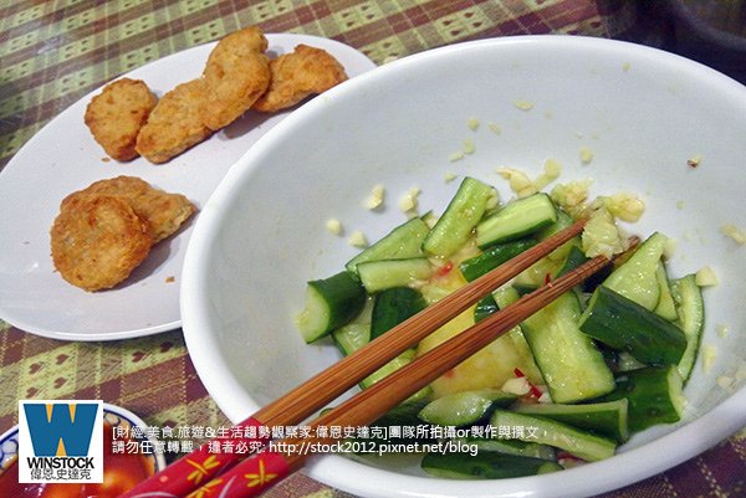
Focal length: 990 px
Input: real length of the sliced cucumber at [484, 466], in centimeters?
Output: I'd say 4.2 centimeters.
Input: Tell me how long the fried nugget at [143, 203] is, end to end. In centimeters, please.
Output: 5.7 centimeters or so.
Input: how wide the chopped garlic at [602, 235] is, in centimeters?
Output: It measures about 1.4 centimeters.
